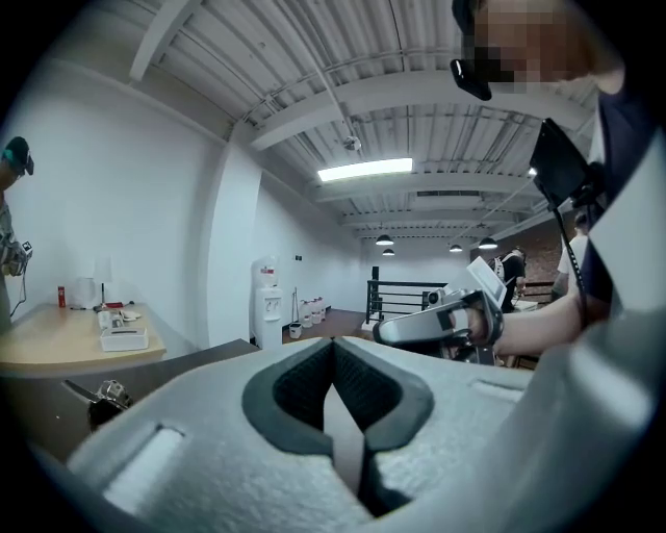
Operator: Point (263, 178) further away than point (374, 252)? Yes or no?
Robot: No.
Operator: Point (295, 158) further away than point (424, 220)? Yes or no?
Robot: No.
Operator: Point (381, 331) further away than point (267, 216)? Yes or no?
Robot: No.
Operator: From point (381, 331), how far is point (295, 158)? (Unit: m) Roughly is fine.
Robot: 3.0 metres.
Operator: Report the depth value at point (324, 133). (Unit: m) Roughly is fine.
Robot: 1.8 metres.
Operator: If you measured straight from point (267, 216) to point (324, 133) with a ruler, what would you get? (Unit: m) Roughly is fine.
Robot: 1.5 metres.
